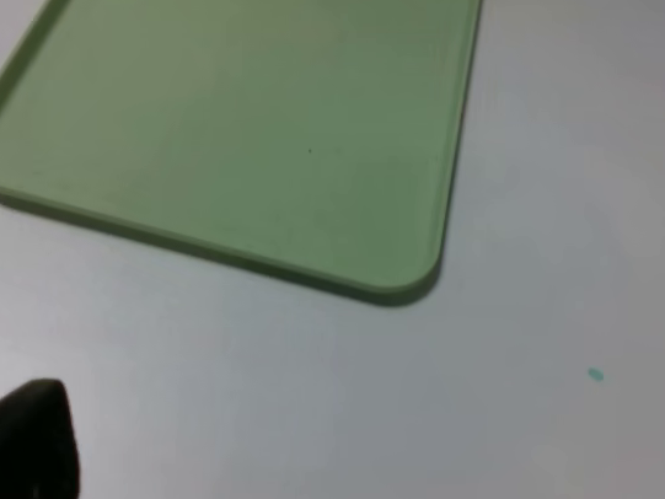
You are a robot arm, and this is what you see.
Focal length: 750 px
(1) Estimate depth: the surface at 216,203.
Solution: Roughly 0.400 m.
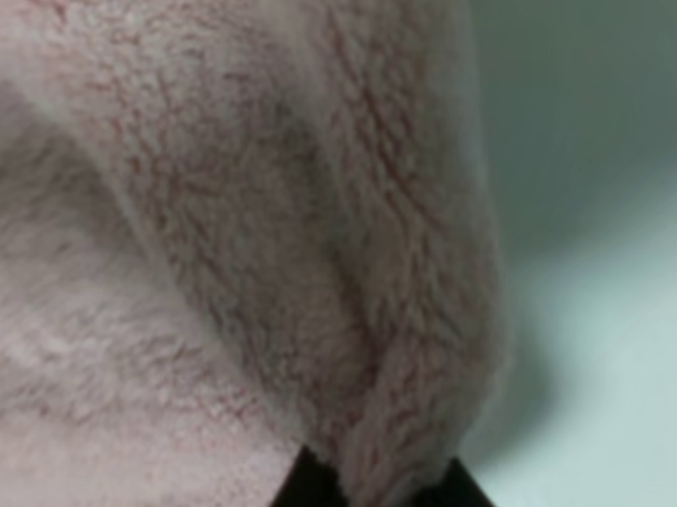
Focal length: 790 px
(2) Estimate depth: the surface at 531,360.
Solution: Roughly 0.125 m.
